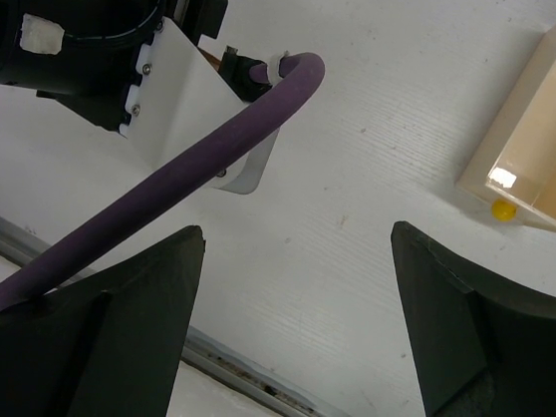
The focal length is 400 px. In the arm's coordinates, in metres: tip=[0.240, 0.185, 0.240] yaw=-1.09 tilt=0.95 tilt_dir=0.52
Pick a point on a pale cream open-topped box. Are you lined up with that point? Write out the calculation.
Pale cream open-topped box: pixel (549, 148)
Going straight down, the gripper lands at: (319, 219)
Error right in the image ≈ 0.207 m
Error up in the image ≈ 0.062 m
Image right, in the arm's axes = (cos(yaw), sin(yaw)) = (cos(-1.09), sin(-1.09)) = (0.462, -0.887)
Image up, in the arm's axes = (-sin(yaw), cos(yaw)) = (0.887, 0.462)
Move = error right * image right + error up * image up = 0.207 * (0.462, -0.887) + 0.062 * (0.887, 0.462) = (0.151, -0.155) m
Target = tip + move = (0.240, 0.185) + (0.151, -0.155) = (0.391, 0.030) m
Distance to move = sqrt(0.151^2 + (-0.155)^2) = 0.216 m
Lined up (within 0.02 m)? 0.216 >= 0.02, so no
